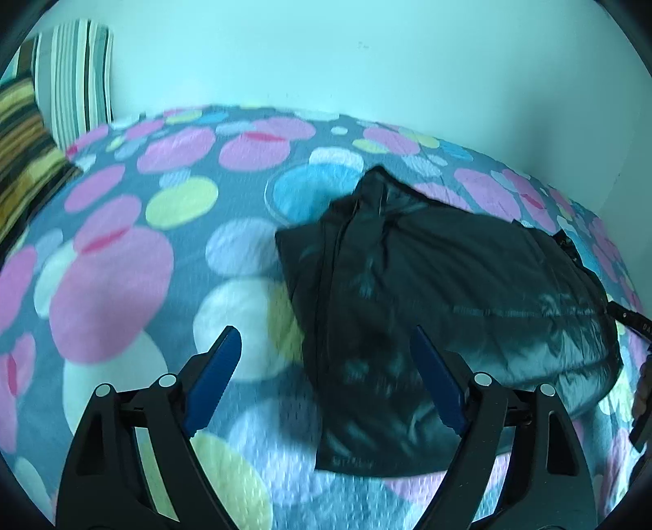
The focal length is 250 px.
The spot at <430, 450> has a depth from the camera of 3.9 inches.
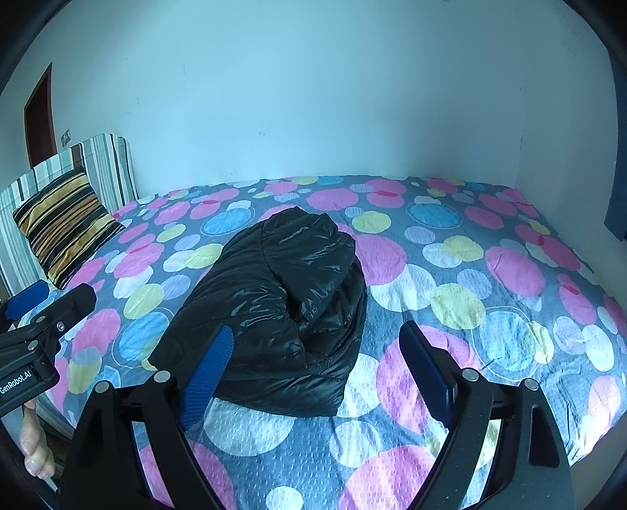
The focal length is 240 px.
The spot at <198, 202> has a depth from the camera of 30.9 inches.
